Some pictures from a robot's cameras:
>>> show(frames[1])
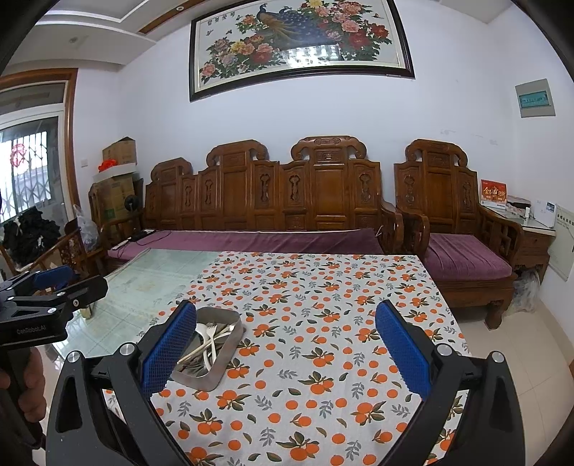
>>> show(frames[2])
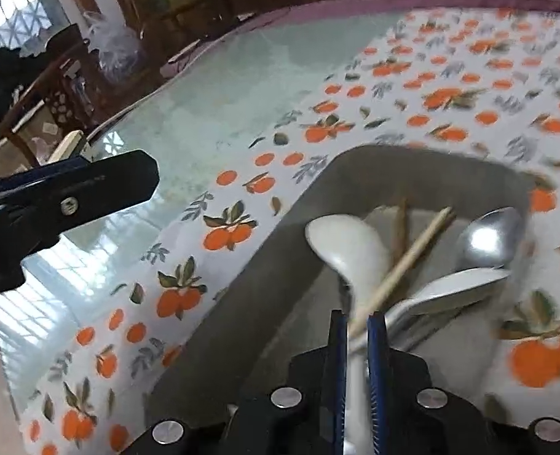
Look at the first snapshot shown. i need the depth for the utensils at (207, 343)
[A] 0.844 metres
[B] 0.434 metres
B

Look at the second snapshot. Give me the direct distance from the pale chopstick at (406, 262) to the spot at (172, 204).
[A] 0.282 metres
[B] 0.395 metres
A

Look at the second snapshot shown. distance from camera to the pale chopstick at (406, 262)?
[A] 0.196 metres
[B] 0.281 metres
A

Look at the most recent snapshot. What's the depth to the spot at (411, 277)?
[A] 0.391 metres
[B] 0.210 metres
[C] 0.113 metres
B

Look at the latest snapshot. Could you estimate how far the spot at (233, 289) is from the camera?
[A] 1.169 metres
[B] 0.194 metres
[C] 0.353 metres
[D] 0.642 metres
B

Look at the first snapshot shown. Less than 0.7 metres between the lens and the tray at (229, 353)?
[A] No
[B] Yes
B

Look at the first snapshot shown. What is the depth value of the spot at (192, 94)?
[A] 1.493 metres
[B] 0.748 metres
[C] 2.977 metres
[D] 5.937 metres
A

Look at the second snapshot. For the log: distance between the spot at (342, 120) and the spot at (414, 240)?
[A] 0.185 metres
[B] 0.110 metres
A

